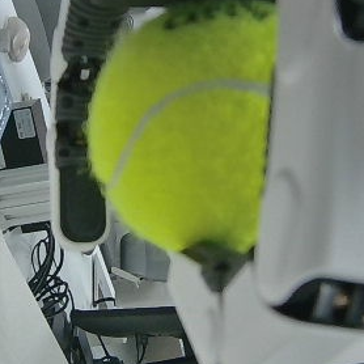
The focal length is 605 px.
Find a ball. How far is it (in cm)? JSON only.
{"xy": [195, 126], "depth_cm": 10.9}
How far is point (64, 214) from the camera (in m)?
0.195
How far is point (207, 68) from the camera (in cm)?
10.8
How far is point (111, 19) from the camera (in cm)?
16.8
